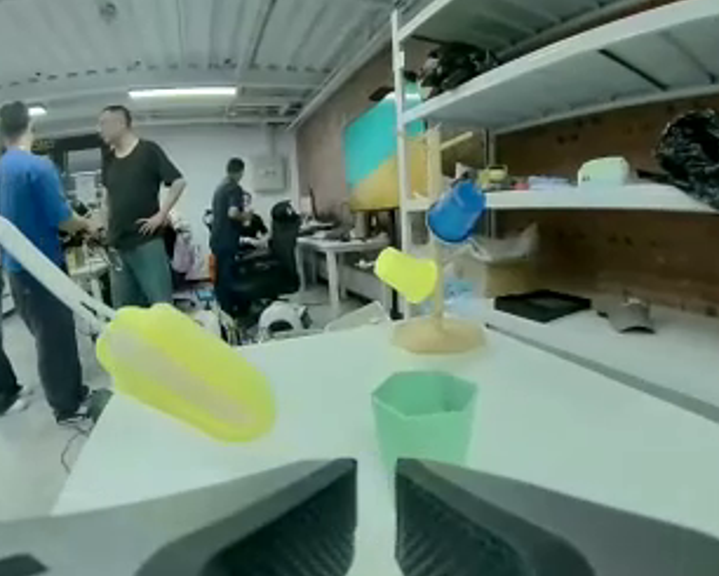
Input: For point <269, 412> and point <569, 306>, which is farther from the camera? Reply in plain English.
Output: It's point <569, 306>.
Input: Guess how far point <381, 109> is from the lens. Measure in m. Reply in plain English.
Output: Depth: 2.17 m.
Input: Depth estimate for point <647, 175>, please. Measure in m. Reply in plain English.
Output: I'd estimate 0.69 m.
